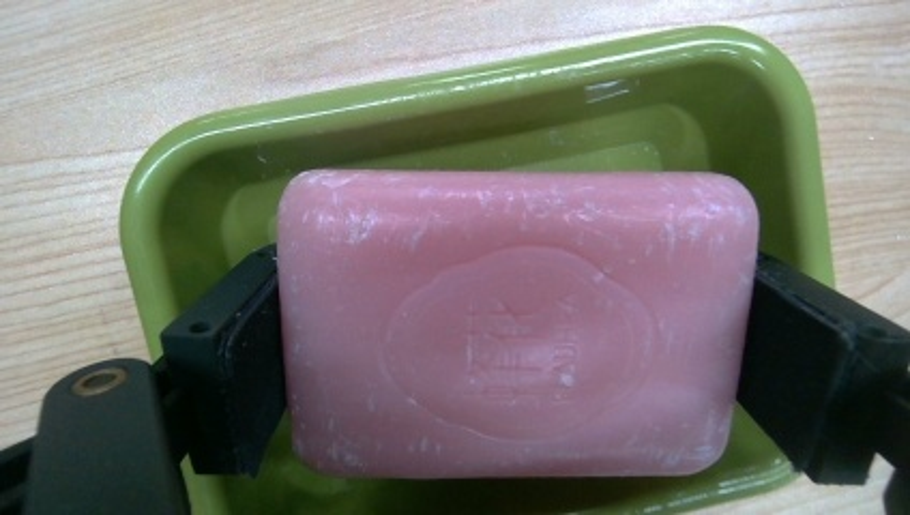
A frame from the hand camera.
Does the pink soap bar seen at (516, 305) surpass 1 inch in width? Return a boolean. true
